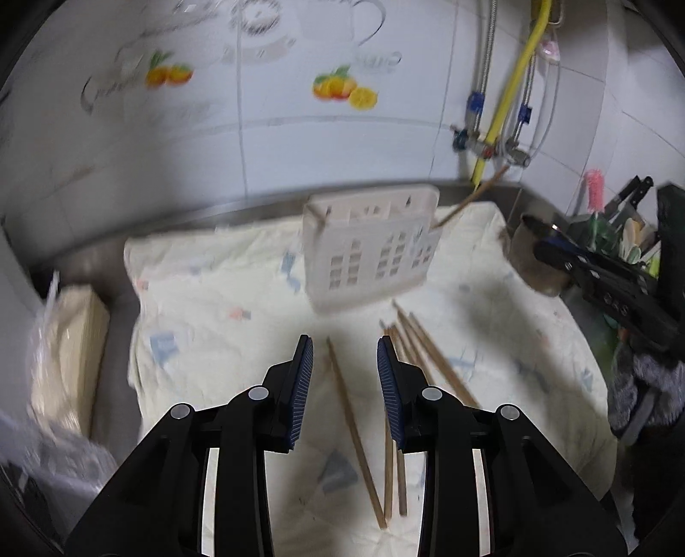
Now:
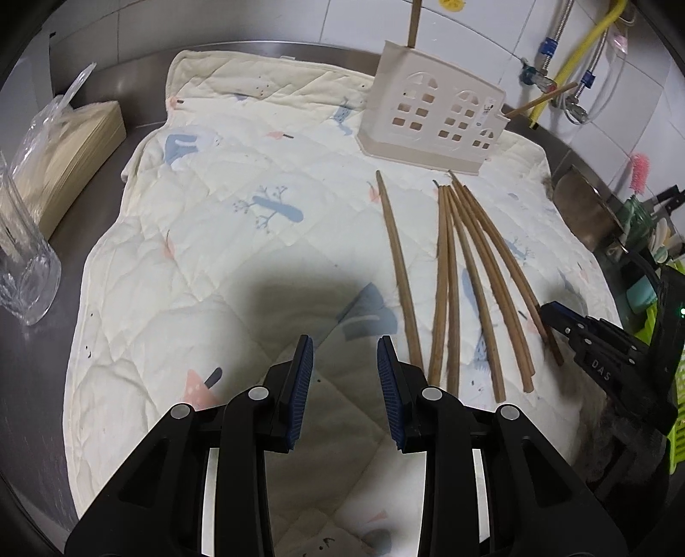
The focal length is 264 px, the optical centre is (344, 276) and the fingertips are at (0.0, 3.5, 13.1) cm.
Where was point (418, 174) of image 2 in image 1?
[365, 318]
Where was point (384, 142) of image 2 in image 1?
[329, 300]
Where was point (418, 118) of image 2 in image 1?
[351, 275]
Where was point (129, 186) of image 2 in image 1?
[141, 396]
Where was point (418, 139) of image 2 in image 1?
[357, 289]
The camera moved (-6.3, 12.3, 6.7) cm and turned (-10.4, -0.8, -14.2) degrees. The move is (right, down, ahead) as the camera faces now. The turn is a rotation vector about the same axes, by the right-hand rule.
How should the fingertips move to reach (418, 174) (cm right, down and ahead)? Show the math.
In image 1: (365, 318)
Lens distortion: too large to triangulate
Estimated depth ≈ 29.5 cm
Right of the camera ≈ 8.9 cm
Down from the camera ≈ -12.4 cm
From the fingertips = (right, down, depth) - fingertips = (8.9, -12.4, 29.5) - (0.0, 3.5, 13.1) = (8.9, -15.9, 16.4) cm
Is that point where the fingertips would close? no
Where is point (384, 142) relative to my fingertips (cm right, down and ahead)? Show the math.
In image 1: (329, 300)
Lens distortion: too large to triangulate
Estimated depth ≈ 27.9 cm
Right of the camera ≈ 4.7 cm
Down from the camera ≈ -15.7 cm
From the fingertips = (right, down, depth) - fingertips = (4.7, -15.7, 27.9) - (0.0, 3.5, 13.1) = (4.7, -19.2, 14.8) cm
Is that point where the fingertips would close? no
